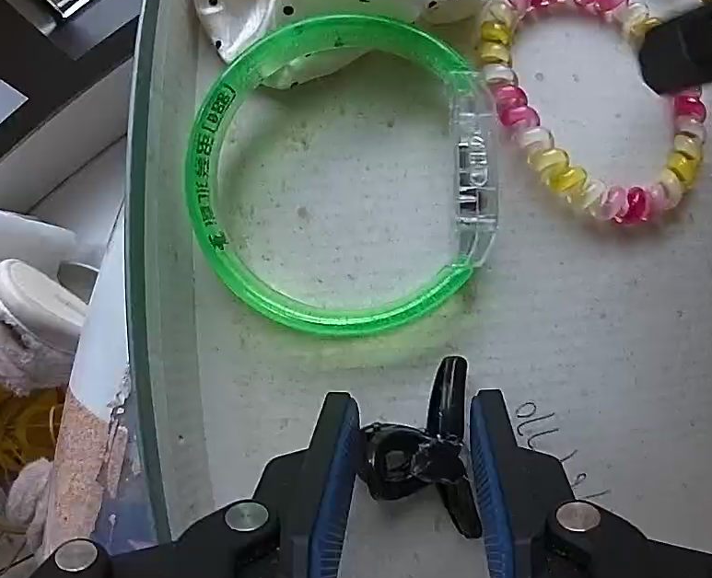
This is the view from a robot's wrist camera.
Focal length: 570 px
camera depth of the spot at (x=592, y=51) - 139 mm.
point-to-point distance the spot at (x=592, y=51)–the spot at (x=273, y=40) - 88 mm.
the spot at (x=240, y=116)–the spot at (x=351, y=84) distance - 31 mm.
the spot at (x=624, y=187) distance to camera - 136 mm.
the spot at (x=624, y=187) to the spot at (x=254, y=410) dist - 113 mm.
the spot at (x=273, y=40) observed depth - 124 mm.
